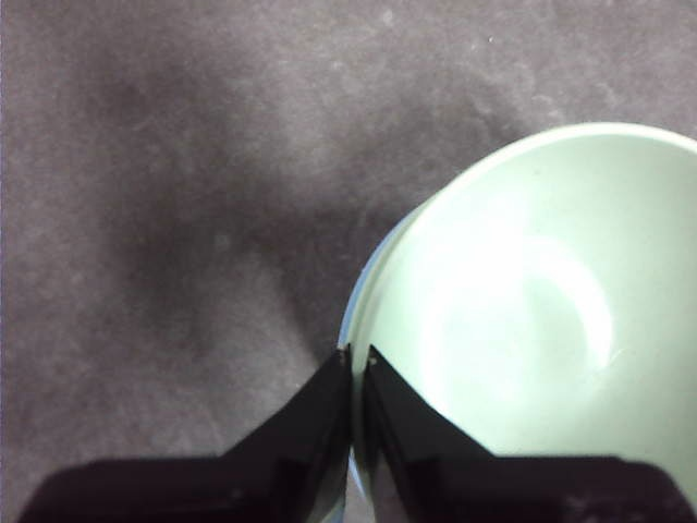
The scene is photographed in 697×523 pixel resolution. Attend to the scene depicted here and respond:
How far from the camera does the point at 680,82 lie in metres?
0.259

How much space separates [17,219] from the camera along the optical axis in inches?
7.58

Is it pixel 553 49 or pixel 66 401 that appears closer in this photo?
pixel 66 401

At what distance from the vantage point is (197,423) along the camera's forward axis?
192mm

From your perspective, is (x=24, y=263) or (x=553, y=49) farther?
(x=553, y=49)

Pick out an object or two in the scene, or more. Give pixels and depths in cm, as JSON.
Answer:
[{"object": "top green bowl", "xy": [545, 306], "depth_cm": 16.3}]

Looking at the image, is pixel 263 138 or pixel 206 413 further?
pixel 263 138

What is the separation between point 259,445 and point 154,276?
136mm

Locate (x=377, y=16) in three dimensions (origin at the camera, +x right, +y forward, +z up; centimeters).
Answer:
(1.0, 23.4, 11.5)

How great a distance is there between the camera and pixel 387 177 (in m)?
0.222

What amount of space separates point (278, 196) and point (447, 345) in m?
0.098

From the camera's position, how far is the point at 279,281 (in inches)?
8.11

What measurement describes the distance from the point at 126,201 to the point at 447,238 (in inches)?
5.22

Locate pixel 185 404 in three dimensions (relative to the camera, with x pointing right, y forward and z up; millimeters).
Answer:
(-66, 192, -55)

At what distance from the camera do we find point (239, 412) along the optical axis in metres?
0.195

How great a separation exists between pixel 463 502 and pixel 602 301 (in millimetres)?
130

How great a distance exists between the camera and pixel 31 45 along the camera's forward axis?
20.3 centimetres

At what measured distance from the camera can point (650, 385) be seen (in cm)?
15.9
